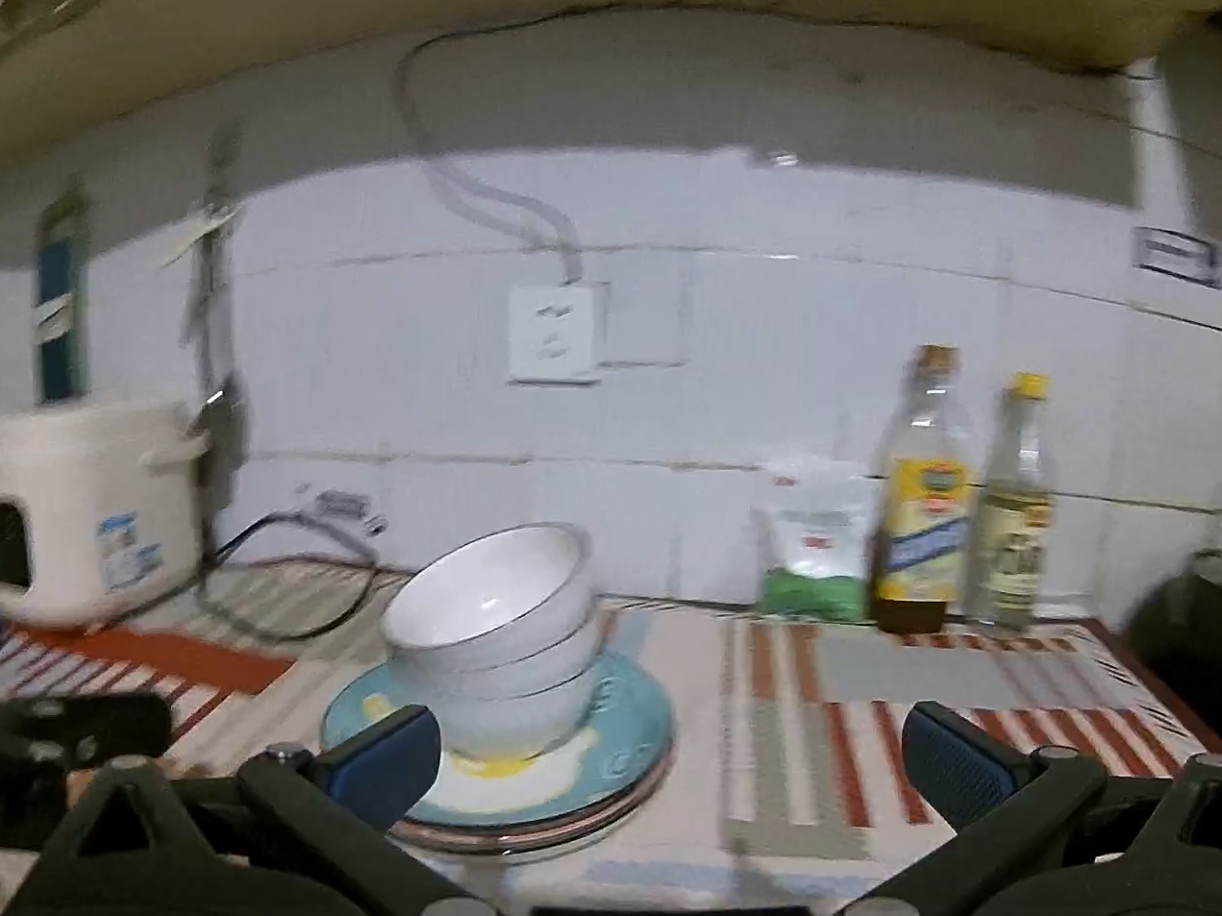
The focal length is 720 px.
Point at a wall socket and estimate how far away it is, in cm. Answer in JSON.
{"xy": [553, 323], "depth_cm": 64.3}
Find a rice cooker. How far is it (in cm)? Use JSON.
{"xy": [88, 492], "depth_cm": 49.0}
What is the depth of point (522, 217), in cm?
61.9
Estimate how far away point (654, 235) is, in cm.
61.7
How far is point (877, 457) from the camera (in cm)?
66.0
